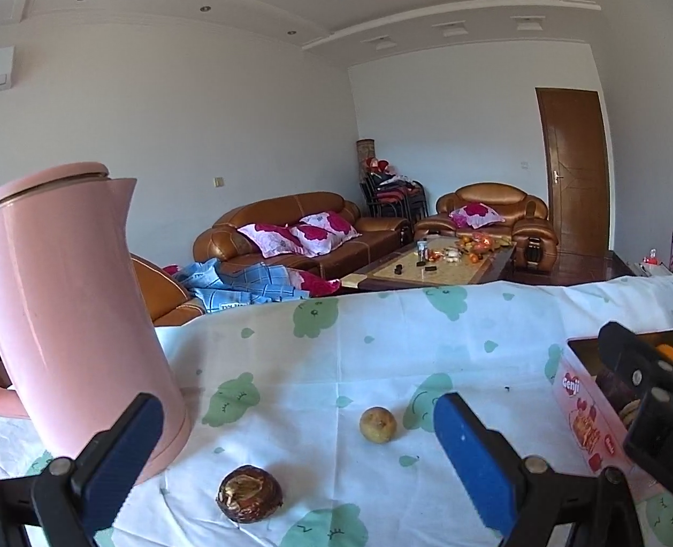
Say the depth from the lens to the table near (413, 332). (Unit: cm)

30.2 centimetres

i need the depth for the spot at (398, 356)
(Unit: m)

0.292 metres

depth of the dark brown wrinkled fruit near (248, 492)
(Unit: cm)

15.5 centimetres

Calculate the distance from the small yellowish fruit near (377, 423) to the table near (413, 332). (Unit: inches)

4.3 inches

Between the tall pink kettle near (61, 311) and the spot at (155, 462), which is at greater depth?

the spot at (155, 462)

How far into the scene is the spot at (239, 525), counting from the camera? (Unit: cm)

14.9 centimetres

